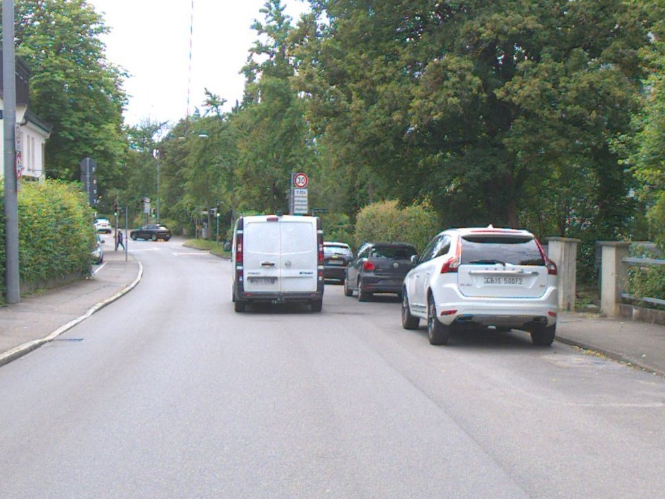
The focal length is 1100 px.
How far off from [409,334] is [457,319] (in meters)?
1.21

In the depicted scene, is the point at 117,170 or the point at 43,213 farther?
the point at 117,170

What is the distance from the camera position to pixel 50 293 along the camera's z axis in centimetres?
2822

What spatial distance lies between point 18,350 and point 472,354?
6.25 meters

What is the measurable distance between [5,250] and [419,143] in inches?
446

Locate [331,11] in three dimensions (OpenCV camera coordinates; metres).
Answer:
(-0.02, -6.70, 32.60)

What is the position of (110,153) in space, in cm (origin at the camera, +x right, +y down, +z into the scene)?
(-1247, -515, 6152)

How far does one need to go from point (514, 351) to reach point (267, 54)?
37564 mm

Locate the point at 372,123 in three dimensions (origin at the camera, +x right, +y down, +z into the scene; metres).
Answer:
(0.96, -2.93, 27.01)

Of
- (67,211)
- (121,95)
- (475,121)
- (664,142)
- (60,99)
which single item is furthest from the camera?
(121,95)

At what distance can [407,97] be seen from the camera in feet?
89.3

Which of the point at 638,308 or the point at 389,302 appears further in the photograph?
the point at 389,302

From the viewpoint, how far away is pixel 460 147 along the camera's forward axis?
30809 mm

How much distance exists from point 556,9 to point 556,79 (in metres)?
5.03

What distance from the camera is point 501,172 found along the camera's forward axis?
27.2 meters

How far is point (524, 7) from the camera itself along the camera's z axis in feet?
86.4

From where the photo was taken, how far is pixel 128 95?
64.2 m

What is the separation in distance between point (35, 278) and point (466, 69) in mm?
11790

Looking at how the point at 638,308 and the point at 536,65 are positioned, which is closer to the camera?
the point at 638,308

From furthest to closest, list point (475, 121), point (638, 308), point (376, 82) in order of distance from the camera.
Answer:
point (475, 121)
point (376, 82)
point (638, 308)

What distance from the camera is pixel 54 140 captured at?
6098cm

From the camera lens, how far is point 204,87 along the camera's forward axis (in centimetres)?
7188

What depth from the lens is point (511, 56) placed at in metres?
29.9
